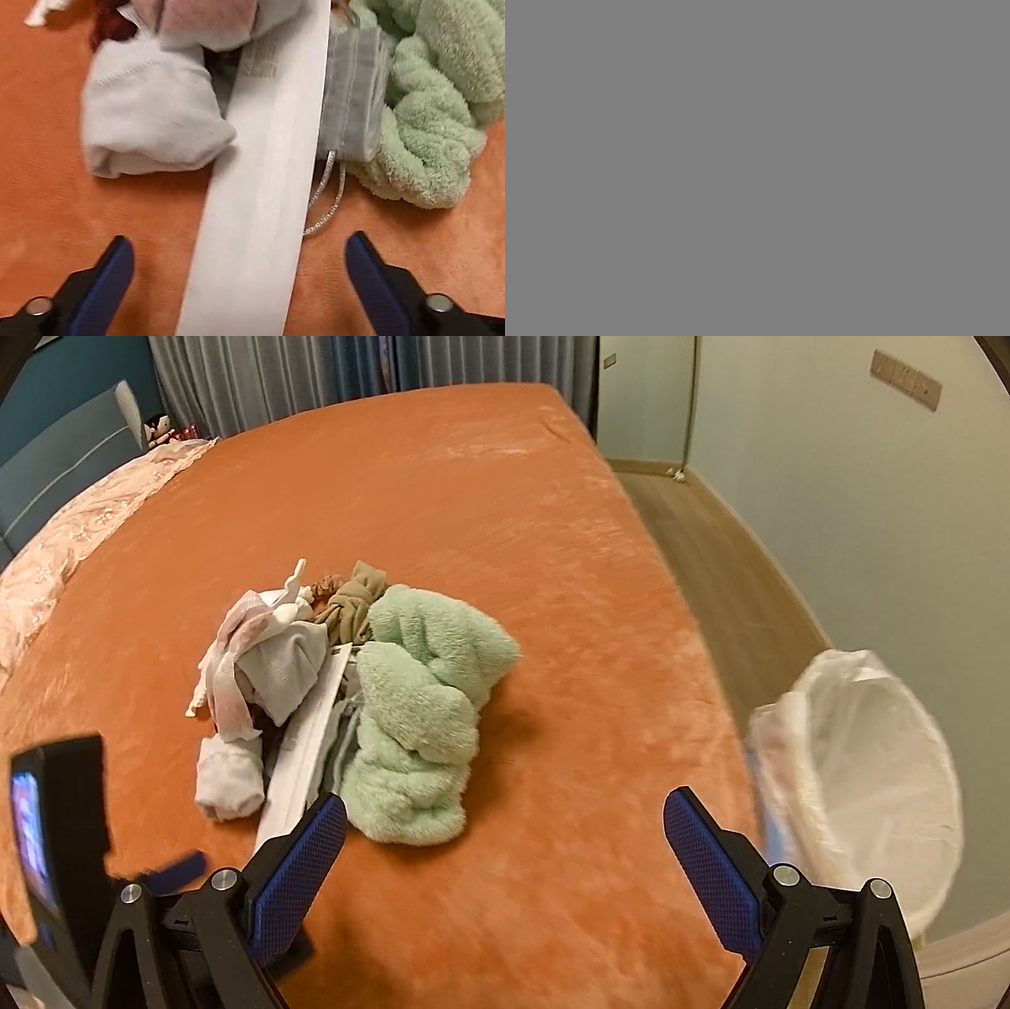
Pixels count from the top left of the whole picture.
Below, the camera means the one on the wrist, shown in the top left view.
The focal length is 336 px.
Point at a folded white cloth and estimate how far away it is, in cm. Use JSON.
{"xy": [150, 114], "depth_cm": 12.3}
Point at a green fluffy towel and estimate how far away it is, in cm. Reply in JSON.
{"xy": [438, 54], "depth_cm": 12.0}
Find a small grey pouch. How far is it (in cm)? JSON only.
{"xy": [357, 98], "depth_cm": 13.5}
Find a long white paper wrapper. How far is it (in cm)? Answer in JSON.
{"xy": [264, 185], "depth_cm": 13.0}
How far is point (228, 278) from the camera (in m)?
0.120
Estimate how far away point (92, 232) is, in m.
0.134
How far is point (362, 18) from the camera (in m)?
0.162
